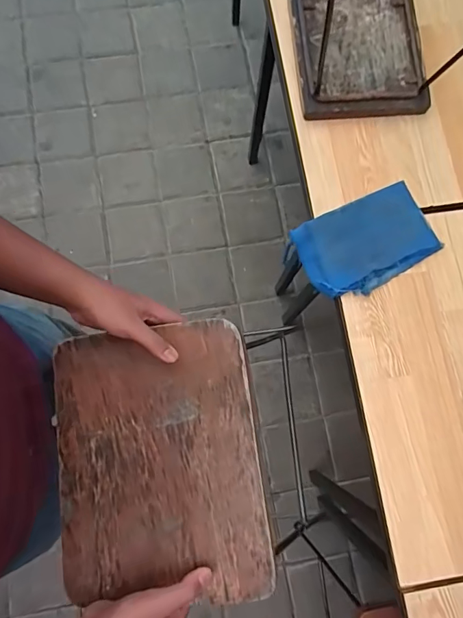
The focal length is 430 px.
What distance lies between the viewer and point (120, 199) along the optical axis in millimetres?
1623

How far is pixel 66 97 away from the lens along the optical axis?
171.1cm

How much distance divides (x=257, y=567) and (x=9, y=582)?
1.318 meters

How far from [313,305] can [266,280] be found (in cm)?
20.0

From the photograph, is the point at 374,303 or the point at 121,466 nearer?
the point at 121,466

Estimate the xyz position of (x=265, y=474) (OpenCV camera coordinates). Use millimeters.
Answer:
(112, 546, 1430)

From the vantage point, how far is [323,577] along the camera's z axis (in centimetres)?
134.2

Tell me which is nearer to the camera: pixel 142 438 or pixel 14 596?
pixel 142 438

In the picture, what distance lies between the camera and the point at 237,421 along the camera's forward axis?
0.480 meters

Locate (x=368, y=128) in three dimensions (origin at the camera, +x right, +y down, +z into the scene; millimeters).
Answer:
(264, -348, 836)

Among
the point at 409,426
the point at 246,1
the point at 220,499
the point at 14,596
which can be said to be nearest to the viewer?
the point at 220,499

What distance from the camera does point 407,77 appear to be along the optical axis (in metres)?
0.829

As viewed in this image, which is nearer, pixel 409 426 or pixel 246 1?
pixel 409 426

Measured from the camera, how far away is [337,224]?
79.5 centimetres

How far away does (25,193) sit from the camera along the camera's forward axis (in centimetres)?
164.5

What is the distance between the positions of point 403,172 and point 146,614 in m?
0.791

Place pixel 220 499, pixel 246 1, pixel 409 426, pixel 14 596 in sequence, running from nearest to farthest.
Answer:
pixel 220 499 < pixel 409 426 < pixel 14 596 < pixel 246 1

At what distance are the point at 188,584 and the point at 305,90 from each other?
2.672 ft

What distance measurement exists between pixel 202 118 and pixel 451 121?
105.5 cm

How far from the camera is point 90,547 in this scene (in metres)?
0.493

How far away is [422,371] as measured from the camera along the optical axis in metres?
0.747

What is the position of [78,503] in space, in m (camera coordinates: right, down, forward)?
(-0.179, 0.227, 0.506)

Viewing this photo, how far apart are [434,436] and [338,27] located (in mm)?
792
